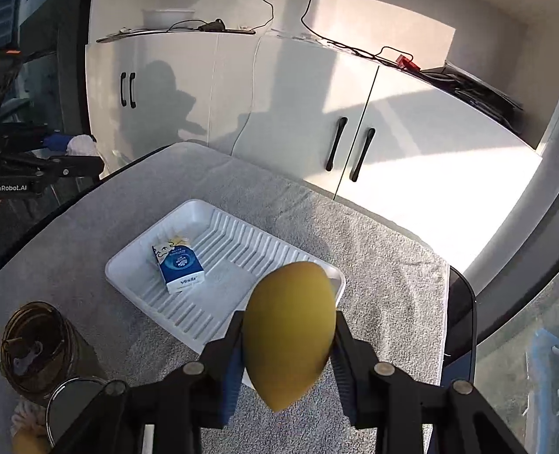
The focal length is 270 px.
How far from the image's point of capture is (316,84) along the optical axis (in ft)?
1.673

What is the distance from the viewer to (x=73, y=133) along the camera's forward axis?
95.6 cm

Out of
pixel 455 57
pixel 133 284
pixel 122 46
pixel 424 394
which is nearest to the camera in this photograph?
pixel 424 394

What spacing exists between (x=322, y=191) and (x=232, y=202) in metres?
0.251

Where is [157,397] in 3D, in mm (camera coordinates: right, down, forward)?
(-37, 49, 61)

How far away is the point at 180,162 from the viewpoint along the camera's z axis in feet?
1.862

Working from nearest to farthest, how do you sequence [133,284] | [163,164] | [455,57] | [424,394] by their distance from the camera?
1. [424,394]
2. [133,284]
3. [163,164]
4. [455,57]

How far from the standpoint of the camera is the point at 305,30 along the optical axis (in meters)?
0.780

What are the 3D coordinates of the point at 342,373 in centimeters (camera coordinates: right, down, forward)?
(2.1, 5.0, 8.0)

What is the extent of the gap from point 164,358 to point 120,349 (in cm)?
5.8

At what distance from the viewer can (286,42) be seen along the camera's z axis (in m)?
0.481

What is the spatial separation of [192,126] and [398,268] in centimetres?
65.4

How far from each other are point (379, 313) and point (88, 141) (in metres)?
0.419

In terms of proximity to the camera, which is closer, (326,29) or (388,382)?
(388,382)

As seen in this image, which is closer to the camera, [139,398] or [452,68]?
[139,398]

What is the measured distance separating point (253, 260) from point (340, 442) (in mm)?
272

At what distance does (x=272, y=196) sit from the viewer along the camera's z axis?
521mm

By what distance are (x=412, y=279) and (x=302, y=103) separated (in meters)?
0.424

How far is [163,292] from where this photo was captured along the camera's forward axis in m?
0.322

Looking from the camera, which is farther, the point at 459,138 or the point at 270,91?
the point at 270,91

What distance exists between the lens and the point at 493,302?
0.479 metres

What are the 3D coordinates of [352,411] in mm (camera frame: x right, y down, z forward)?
(21, 52, 62)

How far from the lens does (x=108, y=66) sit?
2.399ft
